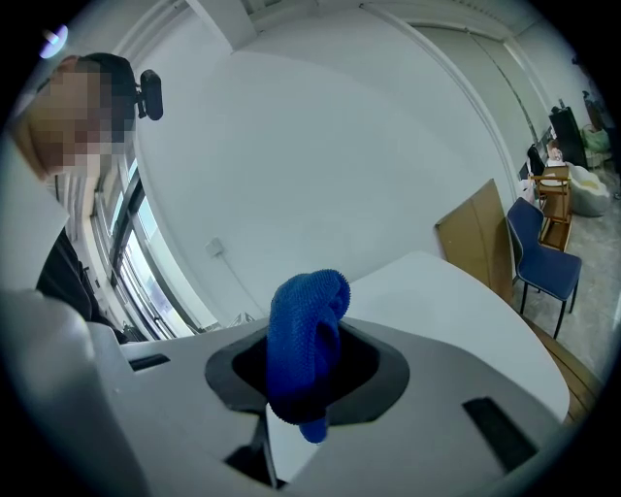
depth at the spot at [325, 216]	26.2 inches
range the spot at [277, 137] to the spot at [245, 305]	37.0 inches
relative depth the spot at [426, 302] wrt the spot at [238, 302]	-21.1 inches
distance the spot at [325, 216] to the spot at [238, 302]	28.5 inches
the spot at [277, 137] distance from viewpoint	23.6 inches
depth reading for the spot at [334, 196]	25.3 inches
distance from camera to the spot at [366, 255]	27.1 inches
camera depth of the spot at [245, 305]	32.2 inches
